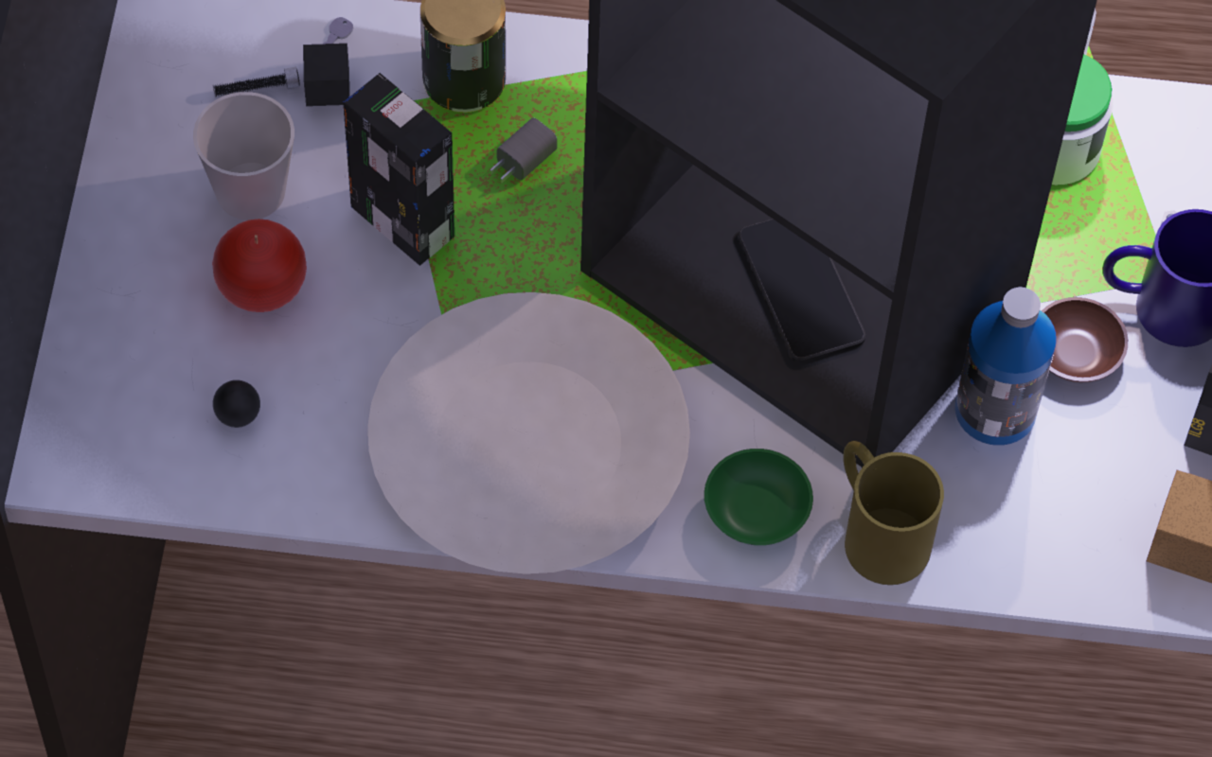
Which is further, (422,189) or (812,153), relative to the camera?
(422,189)

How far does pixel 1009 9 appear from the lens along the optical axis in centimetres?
245.4

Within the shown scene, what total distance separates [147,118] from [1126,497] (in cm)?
91.4

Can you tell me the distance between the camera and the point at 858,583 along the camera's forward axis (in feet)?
9.320

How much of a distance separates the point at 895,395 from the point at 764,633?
0.929 metres

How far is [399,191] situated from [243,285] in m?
0.152

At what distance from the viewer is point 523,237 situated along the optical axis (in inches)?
118.10

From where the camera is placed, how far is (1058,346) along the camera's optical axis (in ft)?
9.688

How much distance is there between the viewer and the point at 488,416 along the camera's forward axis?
9.532 ft

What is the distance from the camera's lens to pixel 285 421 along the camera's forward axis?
2904mm

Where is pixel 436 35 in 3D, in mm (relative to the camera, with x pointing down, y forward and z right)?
(-294, 2973, -146)

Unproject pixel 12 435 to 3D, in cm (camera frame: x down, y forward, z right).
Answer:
(4.7, 286.1, -48.9)

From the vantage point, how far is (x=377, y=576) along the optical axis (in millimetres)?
3708

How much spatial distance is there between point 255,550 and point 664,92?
1145 mm

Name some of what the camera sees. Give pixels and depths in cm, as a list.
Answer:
- box [400,168]: 287.4 cm
- plug [525,149]: 301.1 cm

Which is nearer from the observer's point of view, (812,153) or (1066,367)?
(812,153)

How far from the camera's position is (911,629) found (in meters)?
3.691
